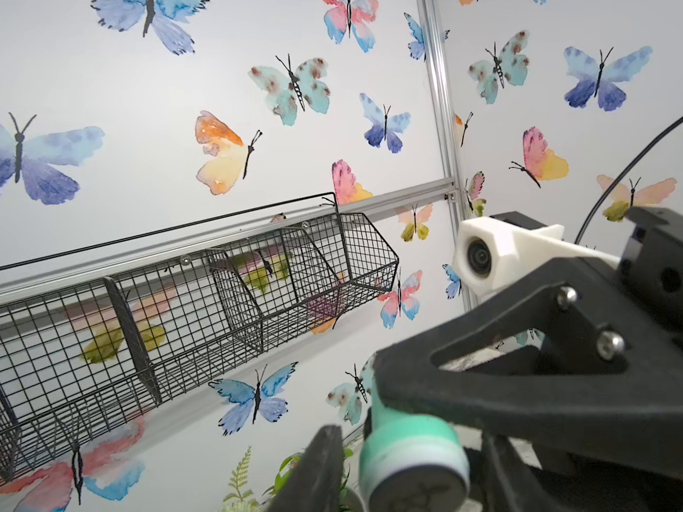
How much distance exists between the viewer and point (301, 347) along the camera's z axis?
656mm

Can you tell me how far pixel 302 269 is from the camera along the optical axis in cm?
62.3

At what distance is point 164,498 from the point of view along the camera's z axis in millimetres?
551

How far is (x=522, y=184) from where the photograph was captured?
705mm

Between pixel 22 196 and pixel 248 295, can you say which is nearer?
pixel 22 196

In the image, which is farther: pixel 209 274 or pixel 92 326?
pixel 209 274

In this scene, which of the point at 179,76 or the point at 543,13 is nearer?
the point at 179,76

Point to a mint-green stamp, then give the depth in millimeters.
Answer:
[412, 468], 72 millimeters

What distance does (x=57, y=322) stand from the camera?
462 millimetres

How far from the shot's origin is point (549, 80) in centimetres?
59.5

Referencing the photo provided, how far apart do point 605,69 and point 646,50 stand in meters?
0.061

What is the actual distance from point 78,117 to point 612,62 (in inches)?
30.61

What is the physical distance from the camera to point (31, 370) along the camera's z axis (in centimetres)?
45.4

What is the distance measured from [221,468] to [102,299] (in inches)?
11.64

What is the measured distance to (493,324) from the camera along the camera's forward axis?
0.093 m

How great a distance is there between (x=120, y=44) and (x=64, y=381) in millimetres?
383

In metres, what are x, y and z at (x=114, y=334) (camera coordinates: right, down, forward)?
(-0.269, 0.088, 0.492)

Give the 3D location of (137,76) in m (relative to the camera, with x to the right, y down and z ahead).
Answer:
(-0.255, -0.218, 0.497)
